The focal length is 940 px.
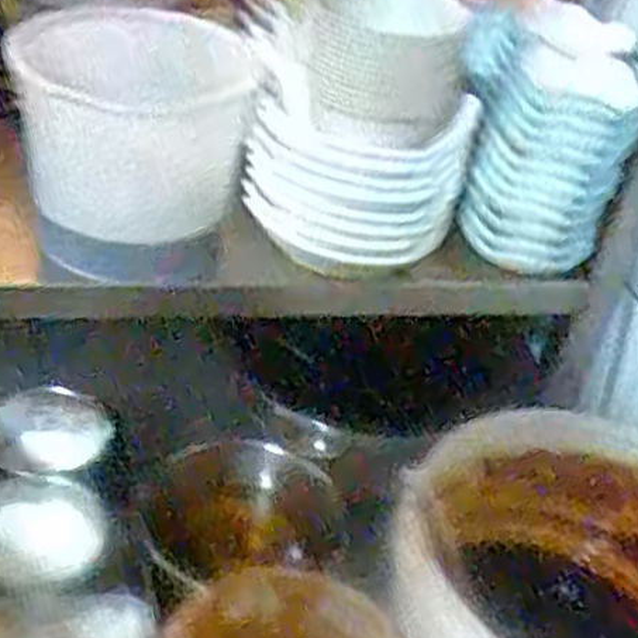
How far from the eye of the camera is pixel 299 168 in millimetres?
704

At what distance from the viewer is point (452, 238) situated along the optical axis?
743 mm

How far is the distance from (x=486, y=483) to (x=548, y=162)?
0.24 metres

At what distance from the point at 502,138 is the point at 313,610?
362mm

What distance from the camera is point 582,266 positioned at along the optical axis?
0.79 m

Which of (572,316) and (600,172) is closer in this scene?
(600,172)

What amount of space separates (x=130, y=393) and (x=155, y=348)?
0.05 meters

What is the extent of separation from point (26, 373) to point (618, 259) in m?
0.50

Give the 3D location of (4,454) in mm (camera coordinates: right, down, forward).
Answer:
(-298, 127, 861)

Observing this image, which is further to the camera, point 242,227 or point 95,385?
point 95,385

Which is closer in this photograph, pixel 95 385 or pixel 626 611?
pixel 626 611

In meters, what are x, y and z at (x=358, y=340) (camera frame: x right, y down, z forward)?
(0.032, 0.018, 0.798)

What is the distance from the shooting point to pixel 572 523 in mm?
731

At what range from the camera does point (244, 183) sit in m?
0.72

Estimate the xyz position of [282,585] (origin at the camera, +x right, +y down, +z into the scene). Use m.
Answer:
(-0.025, 0.183, 0.634)

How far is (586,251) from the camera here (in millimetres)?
774

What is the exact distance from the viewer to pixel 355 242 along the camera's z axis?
0.73 m

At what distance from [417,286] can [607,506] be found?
0.22 m

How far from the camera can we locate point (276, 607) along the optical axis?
2.102 ft

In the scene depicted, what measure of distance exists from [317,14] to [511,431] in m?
0.33

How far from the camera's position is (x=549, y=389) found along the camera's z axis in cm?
84.6
